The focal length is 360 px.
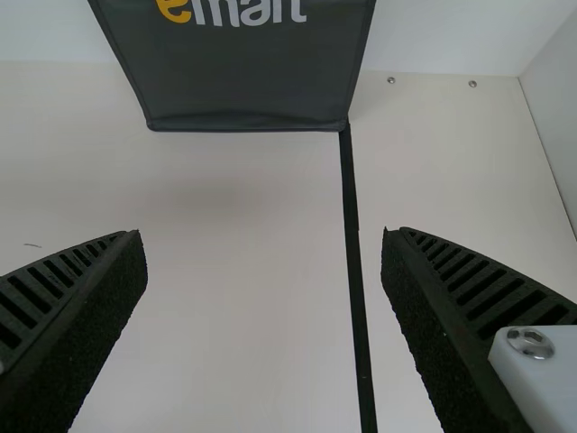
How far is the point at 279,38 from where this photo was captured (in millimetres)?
381

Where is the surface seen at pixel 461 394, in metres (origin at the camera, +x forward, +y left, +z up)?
(0.066, -0.033, -0.034)

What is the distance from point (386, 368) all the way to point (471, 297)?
359 millimetres

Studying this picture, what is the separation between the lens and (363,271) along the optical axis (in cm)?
44.7

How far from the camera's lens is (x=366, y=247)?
1.511 feet

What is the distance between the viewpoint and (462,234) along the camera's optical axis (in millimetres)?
474

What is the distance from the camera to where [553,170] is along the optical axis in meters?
0.525

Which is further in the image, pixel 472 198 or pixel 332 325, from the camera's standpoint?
pixel 472 198

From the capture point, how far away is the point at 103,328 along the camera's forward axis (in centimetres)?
8.7

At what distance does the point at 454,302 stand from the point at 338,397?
1.163ft

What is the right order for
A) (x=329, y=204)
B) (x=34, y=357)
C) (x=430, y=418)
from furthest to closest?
(x=329, y=204)
(x=430, y=418)
(x=34, y=357)

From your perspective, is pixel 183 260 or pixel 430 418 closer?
pixel 430 418

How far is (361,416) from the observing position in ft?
1.240

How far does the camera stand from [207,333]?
1.336 feet

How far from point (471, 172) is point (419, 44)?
0.217 meters

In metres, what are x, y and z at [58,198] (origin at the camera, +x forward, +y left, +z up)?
(0.473, 0.312, 0.025)

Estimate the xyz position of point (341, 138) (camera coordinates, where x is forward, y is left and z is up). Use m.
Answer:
(0.534, -0.078, 0.117)

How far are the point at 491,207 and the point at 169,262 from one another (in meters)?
0.444

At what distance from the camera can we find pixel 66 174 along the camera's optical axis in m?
0.489

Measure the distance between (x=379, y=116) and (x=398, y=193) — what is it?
0.137m

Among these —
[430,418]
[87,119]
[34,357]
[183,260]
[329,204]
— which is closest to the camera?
[34,357]

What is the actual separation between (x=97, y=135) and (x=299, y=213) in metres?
0.321

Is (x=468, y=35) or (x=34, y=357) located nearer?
(x=34, y=357)
